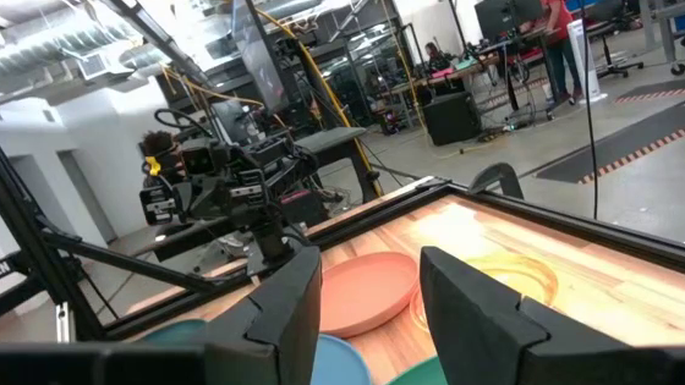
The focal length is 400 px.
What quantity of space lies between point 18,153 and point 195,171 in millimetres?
5236

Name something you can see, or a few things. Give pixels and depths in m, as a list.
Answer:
- tan plate (366, 281): 0.572 m

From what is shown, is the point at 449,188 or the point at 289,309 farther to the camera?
the point at 449,188

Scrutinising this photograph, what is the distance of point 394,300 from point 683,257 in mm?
291

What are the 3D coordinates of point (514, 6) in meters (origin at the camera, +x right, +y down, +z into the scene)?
(1.632, -1.766, 3.757)

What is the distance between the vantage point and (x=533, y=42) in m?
3.969

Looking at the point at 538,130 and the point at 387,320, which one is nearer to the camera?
the point at 387,320

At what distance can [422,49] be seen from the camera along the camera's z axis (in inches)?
207.54

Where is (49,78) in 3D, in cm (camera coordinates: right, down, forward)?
(-305.1, -118.5, 406.2)

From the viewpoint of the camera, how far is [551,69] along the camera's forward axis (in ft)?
13.418

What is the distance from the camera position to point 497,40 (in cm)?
405.7

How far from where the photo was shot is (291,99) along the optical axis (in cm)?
118.0

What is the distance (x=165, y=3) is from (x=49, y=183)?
267.9 cm

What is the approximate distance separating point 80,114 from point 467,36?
5.108 m

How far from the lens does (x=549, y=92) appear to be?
4.459 metres

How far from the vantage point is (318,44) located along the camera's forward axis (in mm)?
5268

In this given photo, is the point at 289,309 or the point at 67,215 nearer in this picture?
the point at 289,309

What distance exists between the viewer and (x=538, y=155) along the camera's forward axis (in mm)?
3250
